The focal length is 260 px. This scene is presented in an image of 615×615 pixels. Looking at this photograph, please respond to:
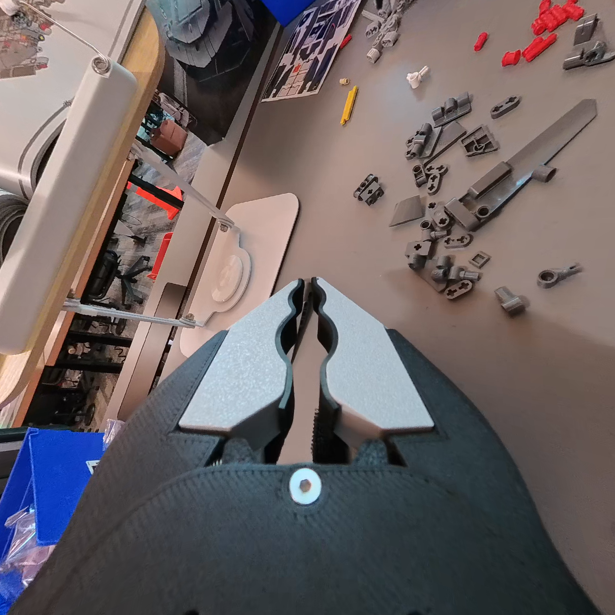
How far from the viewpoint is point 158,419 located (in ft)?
0.213

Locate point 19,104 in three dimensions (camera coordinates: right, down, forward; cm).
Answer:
(-19.0, -13.4, 17.0)

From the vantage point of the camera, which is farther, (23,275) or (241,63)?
(241,63)

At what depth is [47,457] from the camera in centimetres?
33.8

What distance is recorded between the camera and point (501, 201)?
0.503ft

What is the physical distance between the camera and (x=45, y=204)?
163 mm

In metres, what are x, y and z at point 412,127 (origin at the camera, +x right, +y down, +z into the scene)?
(0.088, -0.151, 0.216)

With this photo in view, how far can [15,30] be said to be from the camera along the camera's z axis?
17.9cm

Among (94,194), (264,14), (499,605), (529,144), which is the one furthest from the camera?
(264,14)

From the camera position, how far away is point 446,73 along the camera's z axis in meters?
0.209

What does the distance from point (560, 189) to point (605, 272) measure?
5.2 cm

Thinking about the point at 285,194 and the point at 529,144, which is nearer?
the point at 529,144

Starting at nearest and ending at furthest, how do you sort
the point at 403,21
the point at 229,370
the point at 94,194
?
the point at 229,370
the point at 94,194
the point at 403,21

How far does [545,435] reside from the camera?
0.390 feet

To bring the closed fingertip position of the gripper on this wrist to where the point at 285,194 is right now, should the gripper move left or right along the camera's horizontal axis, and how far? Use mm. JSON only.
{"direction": "left", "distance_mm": 26}

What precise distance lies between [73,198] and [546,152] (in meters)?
0.297

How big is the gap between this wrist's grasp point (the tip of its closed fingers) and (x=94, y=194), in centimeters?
17.2

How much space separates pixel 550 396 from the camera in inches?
4.79

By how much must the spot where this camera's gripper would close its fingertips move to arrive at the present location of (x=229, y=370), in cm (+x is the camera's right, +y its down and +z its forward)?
(-2.4, 3.5, -7.3)

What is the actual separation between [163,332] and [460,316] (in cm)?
43.2

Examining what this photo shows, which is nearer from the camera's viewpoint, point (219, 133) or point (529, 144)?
point (529, 144)

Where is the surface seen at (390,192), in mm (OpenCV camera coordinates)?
(68, -95, 213)

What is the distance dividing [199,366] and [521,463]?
152 mm

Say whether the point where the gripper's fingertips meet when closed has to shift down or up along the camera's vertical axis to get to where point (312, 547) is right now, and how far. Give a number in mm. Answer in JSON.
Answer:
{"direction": "down", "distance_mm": 55}

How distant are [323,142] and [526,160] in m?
0.201

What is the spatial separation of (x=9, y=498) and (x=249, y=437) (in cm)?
58.8

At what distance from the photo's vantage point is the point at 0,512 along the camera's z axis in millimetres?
378
